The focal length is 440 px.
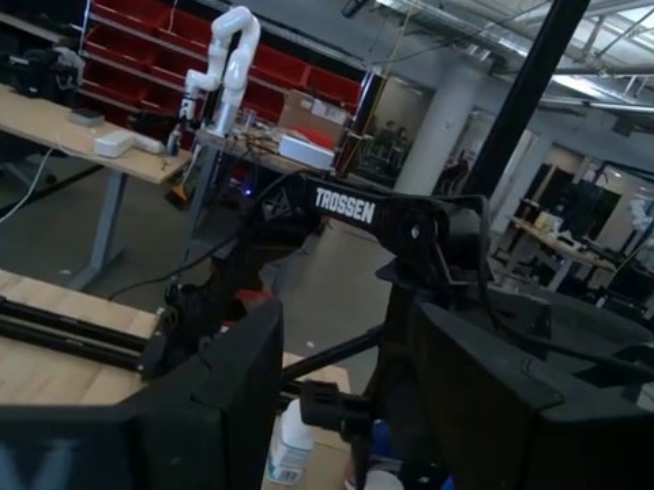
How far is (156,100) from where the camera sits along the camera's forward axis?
16.522 ft

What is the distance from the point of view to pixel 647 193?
4.94m

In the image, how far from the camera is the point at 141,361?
764 mm

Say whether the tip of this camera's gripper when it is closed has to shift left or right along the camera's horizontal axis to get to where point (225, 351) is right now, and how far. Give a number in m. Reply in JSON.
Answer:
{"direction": "left", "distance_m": 0.025}

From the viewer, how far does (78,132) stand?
7.903ft

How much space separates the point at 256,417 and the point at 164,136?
2.90m

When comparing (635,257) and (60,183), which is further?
(635,257)

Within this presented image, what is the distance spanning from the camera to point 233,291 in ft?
2.15

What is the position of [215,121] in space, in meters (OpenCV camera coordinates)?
(-0.632, -0.699, 2.492)

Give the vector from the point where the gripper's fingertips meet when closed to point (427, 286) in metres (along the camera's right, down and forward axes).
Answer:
(0.074, 0.014, 0.253)

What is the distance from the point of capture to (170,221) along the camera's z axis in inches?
151.02

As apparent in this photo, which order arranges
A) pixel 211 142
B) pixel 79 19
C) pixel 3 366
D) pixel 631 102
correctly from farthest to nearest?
pixel 631 102, pixel 79 19, pixel 211 142, pixel 3 366

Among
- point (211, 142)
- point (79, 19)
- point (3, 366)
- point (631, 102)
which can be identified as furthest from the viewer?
point (631, 102)

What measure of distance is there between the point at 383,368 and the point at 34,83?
3.42 meters

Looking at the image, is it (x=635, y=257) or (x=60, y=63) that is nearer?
(x=60, y=63)

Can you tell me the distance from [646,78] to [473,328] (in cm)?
613.4

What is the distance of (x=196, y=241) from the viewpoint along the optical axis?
8.283 feet

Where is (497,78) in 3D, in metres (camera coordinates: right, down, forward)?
(2.182, -2.133, 5.689)

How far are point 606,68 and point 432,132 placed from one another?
193.3 centimetres

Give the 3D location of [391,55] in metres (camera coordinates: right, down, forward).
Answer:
(0.787, -2.321, 5.416)

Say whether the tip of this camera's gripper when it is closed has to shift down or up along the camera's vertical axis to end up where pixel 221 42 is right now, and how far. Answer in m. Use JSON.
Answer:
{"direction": "up", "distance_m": 1.110}

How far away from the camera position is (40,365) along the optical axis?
2.290ft

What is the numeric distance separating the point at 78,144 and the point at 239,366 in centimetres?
253.2

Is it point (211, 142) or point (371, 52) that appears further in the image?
point (371, 52)

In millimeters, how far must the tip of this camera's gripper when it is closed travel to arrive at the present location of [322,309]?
3077

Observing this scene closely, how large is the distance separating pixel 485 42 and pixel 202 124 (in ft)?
14.02

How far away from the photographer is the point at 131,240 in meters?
3.23
